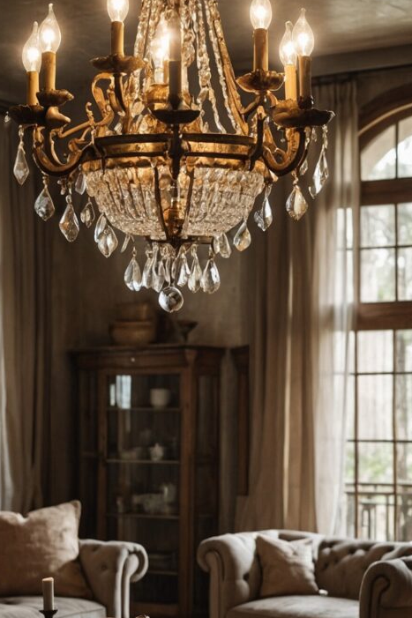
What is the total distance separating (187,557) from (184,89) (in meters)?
4.34

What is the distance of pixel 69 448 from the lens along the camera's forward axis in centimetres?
861

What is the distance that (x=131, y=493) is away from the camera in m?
8.04

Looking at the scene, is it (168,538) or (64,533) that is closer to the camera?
(64,533)

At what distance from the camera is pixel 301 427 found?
747 centimetres

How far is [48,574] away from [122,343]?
2.24 m

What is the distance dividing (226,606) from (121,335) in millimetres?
2439

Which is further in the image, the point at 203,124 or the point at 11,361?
the point at 11,361

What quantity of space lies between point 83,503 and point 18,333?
129cm

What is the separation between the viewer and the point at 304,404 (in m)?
7.47

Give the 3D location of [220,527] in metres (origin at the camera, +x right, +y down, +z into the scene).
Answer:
(0.10, 1.46, 7.93)

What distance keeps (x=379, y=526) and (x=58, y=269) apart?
9.90 feet

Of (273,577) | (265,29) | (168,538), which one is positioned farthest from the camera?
(168,538)

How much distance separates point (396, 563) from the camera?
19.2ft

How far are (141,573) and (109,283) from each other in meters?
2.70

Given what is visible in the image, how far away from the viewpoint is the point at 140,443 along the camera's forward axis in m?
8.05

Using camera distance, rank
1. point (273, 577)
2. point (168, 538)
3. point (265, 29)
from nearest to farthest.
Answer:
point (265, 29)
point (273, 577)
point (168, 538)

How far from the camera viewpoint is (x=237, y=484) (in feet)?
26.0

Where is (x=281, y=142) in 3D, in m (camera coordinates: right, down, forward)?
(0.49, -1.08, 7.79)

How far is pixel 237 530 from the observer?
25.5ft

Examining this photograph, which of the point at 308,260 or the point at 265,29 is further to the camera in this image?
the point at 308,260

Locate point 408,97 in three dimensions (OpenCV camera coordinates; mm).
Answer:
(1259, -1314, 7455)

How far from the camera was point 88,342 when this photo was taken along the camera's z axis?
878cm
